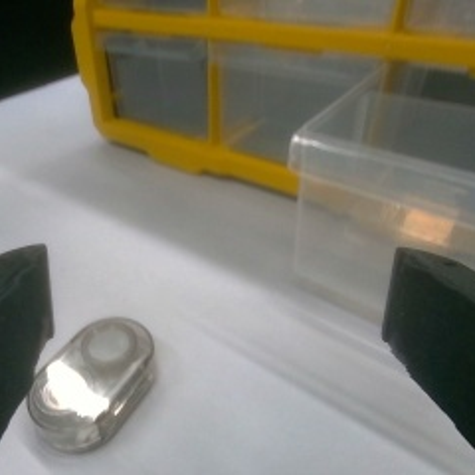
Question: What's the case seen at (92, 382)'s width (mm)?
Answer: Something like 42 millimetres.

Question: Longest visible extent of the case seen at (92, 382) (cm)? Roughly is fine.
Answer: My estimate is 6 centimetres.

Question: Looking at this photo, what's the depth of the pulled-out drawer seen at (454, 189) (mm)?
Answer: Somewhere near 137 millimetres.

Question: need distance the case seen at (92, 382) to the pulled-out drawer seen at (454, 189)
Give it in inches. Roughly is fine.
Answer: About 6 inches.

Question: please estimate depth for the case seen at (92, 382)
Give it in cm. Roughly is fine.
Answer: Roughly 18 centimetres.

